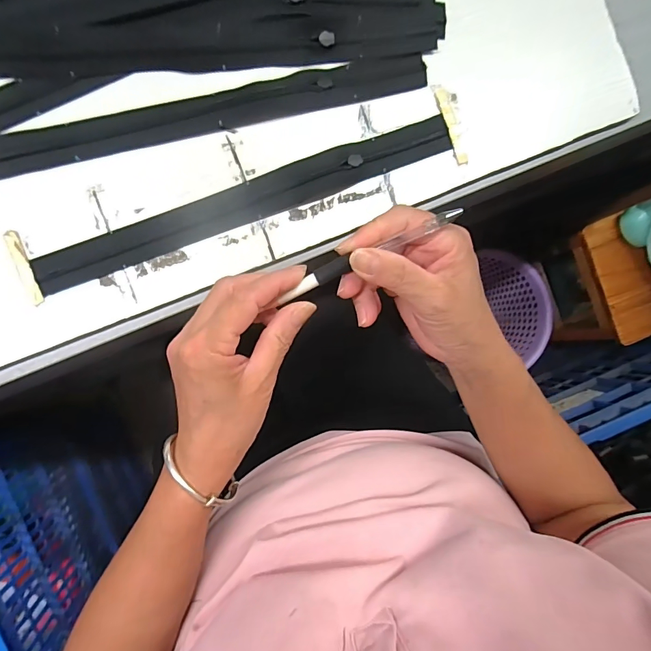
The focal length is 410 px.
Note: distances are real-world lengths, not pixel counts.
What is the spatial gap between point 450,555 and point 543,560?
5.0 cm

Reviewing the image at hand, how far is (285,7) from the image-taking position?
0.322 meters

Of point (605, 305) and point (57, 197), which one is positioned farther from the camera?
point (605, 305)

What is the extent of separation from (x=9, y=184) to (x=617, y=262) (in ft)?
2.786

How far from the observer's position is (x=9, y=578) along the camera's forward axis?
0.497m

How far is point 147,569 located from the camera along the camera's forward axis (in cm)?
27.2

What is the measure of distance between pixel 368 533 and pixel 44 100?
15.90 inches

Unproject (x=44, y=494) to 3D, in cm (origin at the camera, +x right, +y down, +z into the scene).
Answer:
(-44.1, 26.4, 61.8)

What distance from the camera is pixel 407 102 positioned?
13.99 inches

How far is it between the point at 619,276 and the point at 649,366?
248 millimetres

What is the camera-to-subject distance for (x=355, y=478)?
0.335m

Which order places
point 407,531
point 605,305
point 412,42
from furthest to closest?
point 605,305
point 412,42
point 407,531

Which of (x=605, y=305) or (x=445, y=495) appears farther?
(x=605, y=305)

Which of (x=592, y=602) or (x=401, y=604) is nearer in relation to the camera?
(x=592, y=602)

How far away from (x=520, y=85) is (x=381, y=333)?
0.996 feet

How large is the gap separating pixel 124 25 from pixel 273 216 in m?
0.175

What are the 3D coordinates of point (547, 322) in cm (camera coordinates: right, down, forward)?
(46.4, -0.6, 87.3)

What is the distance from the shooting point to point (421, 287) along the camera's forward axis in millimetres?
259

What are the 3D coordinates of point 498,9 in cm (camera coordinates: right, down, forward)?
(17.6, -32.2, 43.3)

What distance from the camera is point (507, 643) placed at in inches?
7.58

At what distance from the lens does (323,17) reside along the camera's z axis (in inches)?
13.05

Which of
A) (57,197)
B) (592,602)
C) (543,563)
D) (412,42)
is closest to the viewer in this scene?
(592,602)

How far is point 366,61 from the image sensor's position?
0.347 meters
